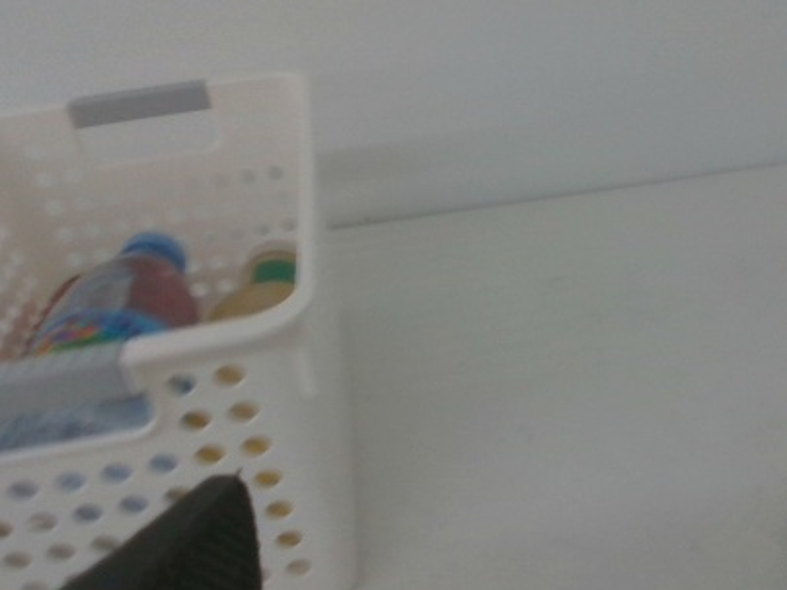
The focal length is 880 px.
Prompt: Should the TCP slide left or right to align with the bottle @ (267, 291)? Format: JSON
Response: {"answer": "left"}

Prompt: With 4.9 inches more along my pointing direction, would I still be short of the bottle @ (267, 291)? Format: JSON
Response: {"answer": true}

